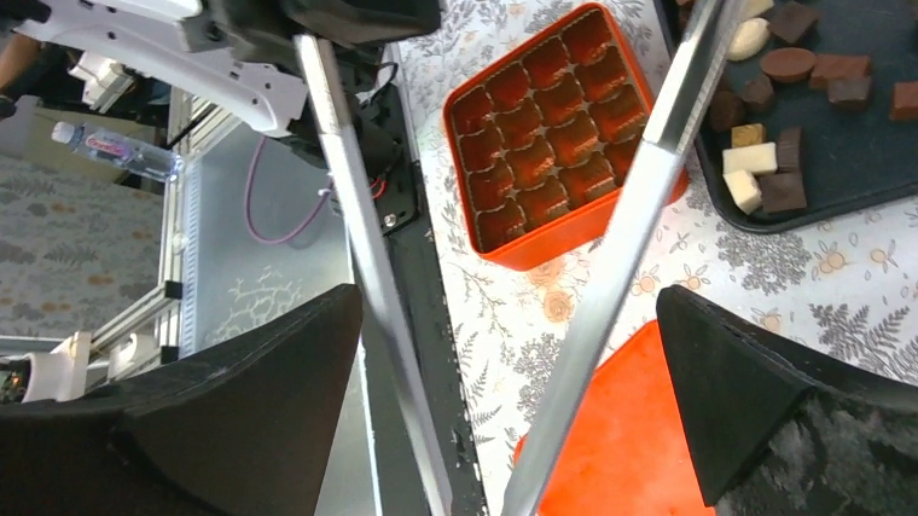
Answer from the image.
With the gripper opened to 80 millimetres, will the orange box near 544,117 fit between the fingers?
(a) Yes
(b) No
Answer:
b
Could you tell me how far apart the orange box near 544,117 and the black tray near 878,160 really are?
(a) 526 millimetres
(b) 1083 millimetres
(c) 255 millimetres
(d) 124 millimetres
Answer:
c
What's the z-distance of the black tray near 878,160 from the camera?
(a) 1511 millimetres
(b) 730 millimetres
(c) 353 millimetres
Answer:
c
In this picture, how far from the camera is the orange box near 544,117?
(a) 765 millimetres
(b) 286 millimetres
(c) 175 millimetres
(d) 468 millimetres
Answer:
d
